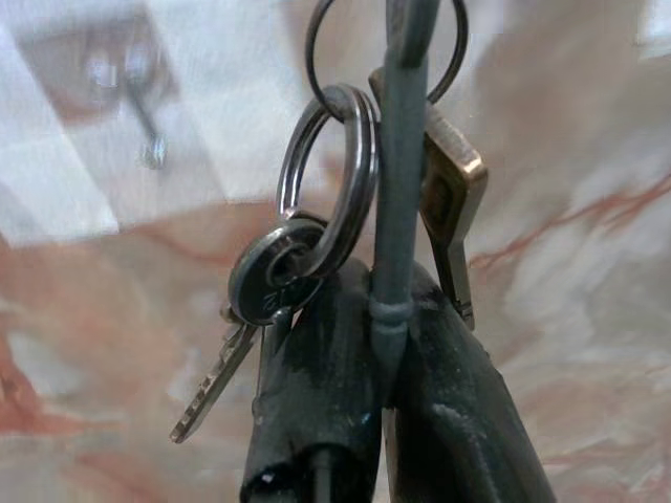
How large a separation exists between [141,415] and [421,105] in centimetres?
19.7

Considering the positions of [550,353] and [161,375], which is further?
[550,353]

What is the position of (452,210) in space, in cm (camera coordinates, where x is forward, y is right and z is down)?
(7.5, 2.1, -0.6)

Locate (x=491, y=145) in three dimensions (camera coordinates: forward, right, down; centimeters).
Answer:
(16.3, 6.1, -3.8)

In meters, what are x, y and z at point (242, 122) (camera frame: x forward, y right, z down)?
(0.138, -0.030, -0.040)

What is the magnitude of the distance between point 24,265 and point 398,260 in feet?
0.473

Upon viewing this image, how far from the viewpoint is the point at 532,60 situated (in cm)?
14.9

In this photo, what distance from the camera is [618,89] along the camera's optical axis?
16.5 centimetres

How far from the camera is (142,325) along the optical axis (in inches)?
6.76

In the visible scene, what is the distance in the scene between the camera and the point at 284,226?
7.8 centimetres

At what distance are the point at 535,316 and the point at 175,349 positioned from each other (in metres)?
0.181

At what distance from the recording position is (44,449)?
19.2 cm

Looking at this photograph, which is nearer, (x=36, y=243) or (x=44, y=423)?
(x=36, y=243)

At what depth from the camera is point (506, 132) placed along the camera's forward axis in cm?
16.2

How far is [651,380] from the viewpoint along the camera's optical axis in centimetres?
29.3

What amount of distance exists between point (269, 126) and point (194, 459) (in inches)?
7.09

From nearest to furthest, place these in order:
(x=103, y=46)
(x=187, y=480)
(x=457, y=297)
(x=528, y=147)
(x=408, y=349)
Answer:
(x=408, y=349) < (x=457, y=297) < (x=103, y=46) < (x=528, y=147) < (x=187, y=480)

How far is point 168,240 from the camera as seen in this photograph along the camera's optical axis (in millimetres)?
155

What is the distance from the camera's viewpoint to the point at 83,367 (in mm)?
174

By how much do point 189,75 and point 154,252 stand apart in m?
0.065

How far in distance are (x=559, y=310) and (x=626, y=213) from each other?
60 millimetres

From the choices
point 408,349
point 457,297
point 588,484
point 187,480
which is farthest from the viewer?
point 588,484
